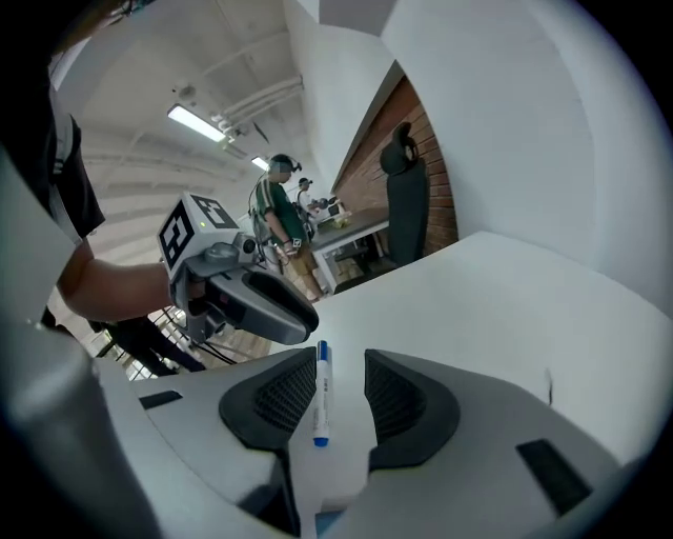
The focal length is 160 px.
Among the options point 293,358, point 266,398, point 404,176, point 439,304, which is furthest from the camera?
point 404,176

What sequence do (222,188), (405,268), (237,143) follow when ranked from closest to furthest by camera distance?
(405,268) < (237,143) < (222,188)

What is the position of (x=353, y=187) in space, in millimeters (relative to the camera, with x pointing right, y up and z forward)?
(234, 1292, 2298)

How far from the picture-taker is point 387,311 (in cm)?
25.9

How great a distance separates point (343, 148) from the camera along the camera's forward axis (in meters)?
1.44

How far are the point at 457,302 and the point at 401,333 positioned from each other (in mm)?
100

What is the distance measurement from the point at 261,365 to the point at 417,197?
1.798 ft

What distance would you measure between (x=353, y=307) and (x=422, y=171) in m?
0.43

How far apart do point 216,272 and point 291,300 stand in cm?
8.1

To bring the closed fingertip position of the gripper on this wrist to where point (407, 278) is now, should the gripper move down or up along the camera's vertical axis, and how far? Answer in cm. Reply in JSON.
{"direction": "up", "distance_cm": 3.8}

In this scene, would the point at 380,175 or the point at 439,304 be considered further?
the point at 380,175

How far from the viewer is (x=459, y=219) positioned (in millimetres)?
433

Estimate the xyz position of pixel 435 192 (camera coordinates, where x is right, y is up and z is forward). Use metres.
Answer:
(0.533, 0.434, 0.742)

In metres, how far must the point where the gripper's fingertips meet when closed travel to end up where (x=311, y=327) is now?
0.05

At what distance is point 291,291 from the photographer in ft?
0.58

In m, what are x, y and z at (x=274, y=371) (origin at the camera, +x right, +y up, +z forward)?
(-0.031, -0.049, 0.068)

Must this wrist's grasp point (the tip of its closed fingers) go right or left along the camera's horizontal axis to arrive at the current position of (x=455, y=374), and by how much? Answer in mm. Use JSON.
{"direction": "right", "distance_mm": 65}

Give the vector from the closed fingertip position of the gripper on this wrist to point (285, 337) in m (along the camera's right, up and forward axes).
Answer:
(-0.037, -0.002, 0.017)

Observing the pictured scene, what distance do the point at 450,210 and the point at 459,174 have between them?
16.84 inches

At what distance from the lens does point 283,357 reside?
0.288 feet

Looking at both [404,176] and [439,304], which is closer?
[439,304]

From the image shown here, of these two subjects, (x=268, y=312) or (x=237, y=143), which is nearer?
(x=268, y=312)

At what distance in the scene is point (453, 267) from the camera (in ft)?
0.91

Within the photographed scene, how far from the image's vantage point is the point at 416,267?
337 mm

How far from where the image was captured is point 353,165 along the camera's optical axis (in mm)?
1805

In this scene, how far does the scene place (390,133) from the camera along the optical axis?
31.53 inches

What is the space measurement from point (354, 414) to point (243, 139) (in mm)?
3628
